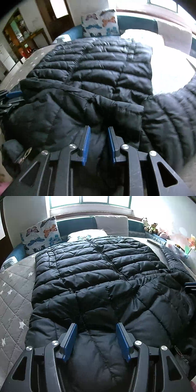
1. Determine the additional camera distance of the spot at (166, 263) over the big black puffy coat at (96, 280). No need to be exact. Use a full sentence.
The spot at (166, 263) sits deeper in the scene than the big black puffy coat at (96, 280), by 18cm.
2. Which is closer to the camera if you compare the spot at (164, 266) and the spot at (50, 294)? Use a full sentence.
Looking at the spot at (164, 266) and the spot at (50, 294), the camera sits closer to the spot at (50, 294).
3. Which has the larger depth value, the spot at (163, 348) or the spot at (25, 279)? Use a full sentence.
Ranking the spot at (163, 348) and the spot at (25, 279) by depth, the farther comes out as the spot at (25, 279).
